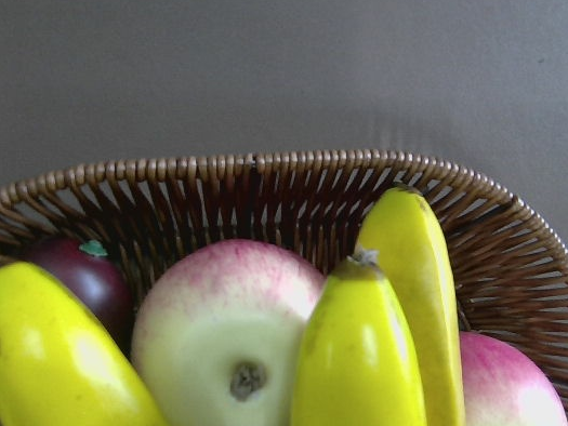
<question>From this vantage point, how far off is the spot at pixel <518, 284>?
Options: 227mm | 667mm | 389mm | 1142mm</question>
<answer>227mm</answer>
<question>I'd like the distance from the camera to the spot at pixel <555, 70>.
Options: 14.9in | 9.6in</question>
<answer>9.6in</answer>
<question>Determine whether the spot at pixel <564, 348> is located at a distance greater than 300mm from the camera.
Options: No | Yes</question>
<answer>No</answer>
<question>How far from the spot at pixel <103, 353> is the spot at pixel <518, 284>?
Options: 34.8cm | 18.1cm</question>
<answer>18.1cm</answer>
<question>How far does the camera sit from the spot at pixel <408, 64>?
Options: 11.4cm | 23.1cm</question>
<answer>23.1cm</answer>
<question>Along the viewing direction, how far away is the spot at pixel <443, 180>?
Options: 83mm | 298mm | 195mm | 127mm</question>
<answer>195mm</answer>
